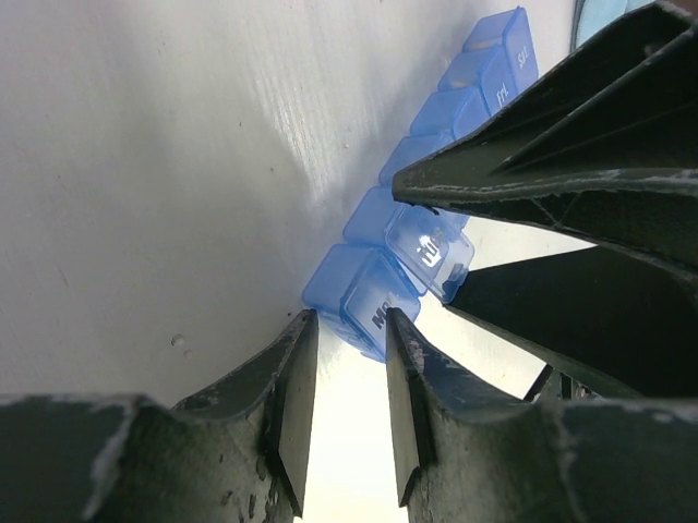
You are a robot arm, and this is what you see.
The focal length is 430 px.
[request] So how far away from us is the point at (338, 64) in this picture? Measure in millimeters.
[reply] It's 148 mm away.
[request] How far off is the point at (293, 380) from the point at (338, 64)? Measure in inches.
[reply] Somewhere around 4.4 in.
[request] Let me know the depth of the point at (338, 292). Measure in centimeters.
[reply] It's roughly 13.7 cm from the lens.
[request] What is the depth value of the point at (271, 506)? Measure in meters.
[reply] The depth is 0.073 m.
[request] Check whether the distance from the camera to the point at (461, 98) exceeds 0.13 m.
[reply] yes
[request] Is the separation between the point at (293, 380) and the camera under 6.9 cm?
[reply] no
